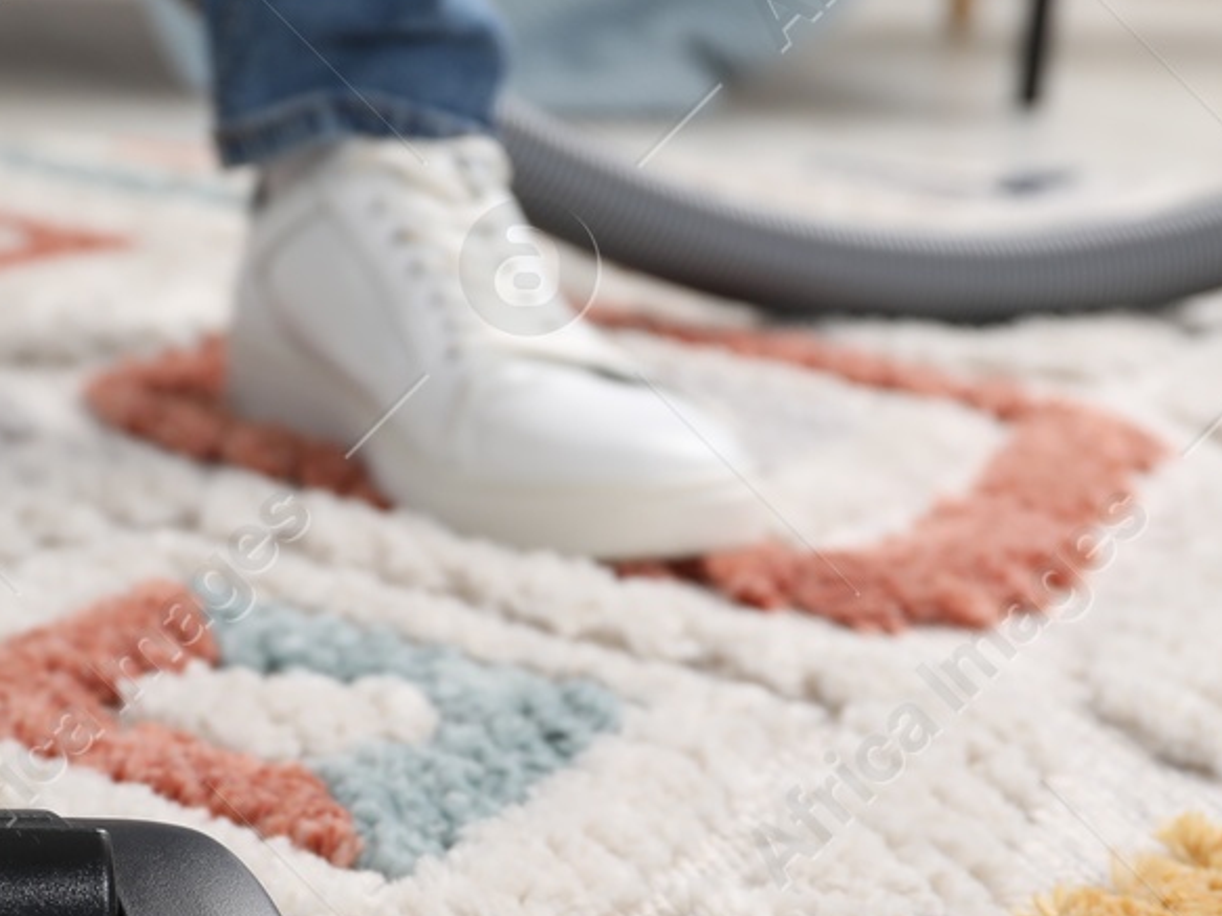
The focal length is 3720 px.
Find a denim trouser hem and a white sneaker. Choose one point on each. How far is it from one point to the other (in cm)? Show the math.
Denim trouser hem: at (334, 124), depth ≈ 111.4 cm
White sneaker: at (464, 380), depth ≈ 107.1 cm
Offset across the image ≈ 8.7 cm
Depth offset = 111.4 − 107.1 = 4.3 cm
Distance = √(offset across the image² + depth offset²) = √(8.7² + 4.3²) = 9.7 cm
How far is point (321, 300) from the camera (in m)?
1.111
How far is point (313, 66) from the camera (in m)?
1.110
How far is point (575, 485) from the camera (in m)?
1.035
